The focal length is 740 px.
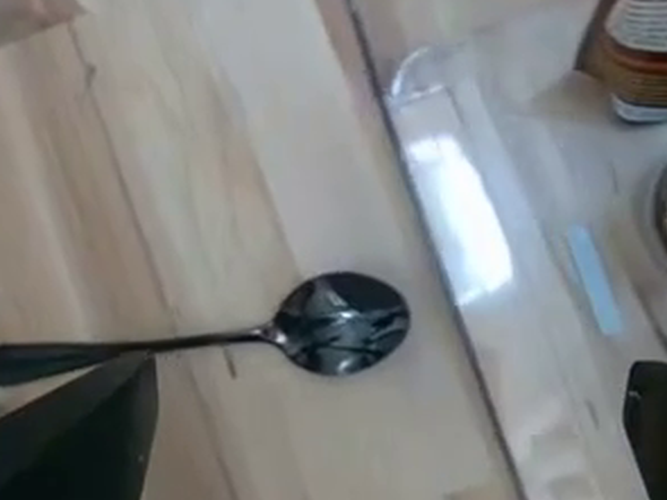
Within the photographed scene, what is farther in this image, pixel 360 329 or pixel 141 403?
pixel 360 329

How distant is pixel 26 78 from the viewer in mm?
305

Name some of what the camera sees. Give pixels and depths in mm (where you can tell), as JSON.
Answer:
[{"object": "black spoon", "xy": [215, 342], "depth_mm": 290}, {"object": "clear bin", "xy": [496, 283]}]

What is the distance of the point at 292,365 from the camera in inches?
11.42

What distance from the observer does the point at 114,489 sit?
0.090 meters

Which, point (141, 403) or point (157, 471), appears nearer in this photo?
point (141, 403)

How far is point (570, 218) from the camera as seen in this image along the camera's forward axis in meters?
0.292

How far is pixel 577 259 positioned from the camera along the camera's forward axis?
290 millimetres

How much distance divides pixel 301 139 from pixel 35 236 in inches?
4.56

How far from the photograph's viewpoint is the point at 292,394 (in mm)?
289

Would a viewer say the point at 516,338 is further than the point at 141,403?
Yes

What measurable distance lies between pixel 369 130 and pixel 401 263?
0.182ft

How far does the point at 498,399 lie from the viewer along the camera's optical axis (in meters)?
0.286

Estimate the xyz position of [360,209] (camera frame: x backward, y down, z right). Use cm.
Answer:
(-29.5, -1.6, 1.1)

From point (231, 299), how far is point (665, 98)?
18.0 cm

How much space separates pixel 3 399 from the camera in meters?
0.292

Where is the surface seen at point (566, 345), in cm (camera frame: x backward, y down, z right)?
(-28.7, 3.7, 9.1)

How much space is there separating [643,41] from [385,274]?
0.123m
